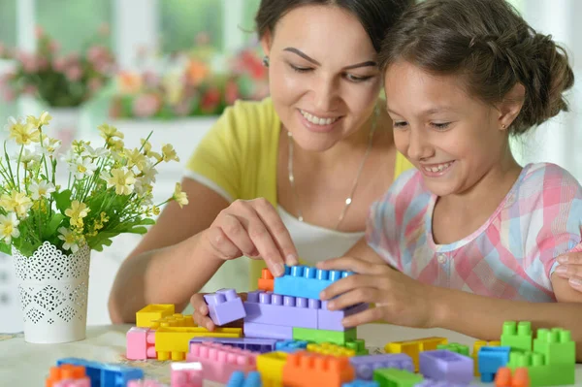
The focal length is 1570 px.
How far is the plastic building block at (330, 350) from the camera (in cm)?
122.7
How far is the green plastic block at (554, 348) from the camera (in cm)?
122.6
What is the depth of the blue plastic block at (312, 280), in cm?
128.6
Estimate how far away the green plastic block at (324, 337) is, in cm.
127.0
